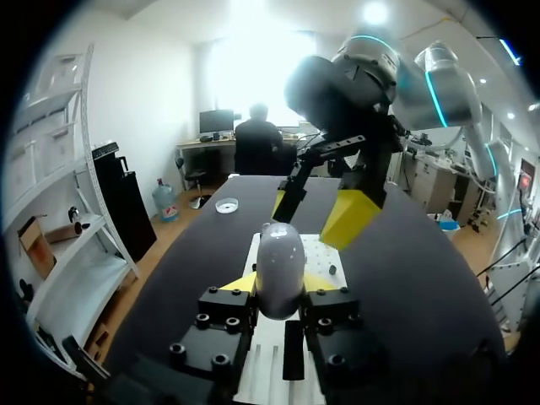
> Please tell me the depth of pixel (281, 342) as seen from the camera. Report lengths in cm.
16.0 cm from the camera.
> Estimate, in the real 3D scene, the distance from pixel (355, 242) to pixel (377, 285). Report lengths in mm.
About 112 mm.
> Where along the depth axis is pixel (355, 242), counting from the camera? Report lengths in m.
0.326 m or so.
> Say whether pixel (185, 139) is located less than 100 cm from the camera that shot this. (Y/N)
N
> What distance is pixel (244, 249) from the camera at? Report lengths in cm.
About 31.9 cm.
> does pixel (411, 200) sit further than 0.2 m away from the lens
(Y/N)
Y
